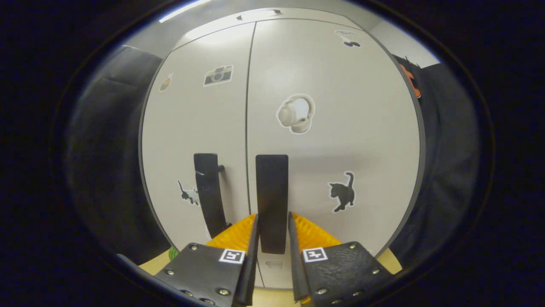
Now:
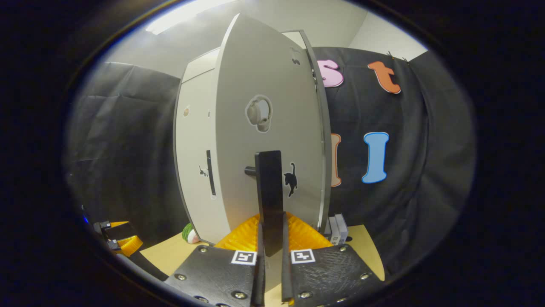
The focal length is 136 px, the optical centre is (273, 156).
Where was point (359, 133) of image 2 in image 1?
hidden
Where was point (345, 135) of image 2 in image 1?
hidden
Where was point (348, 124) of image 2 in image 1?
hidden
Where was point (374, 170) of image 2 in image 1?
hidden
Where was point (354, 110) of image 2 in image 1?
hidden
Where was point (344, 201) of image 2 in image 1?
hidden
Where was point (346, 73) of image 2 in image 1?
hidden
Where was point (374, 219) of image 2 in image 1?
hidden
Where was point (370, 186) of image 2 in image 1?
hidden
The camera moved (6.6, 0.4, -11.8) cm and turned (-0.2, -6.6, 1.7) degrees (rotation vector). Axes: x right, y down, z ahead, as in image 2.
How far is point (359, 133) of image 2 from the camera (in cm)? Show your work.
In image 1: hidden, so can't triangulate
Depth ≈ 48.6 cm
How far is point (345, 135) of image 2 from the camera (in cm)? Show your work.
In image 1: hidden, so can't triangulate
Depth ≈ 50.0 cm
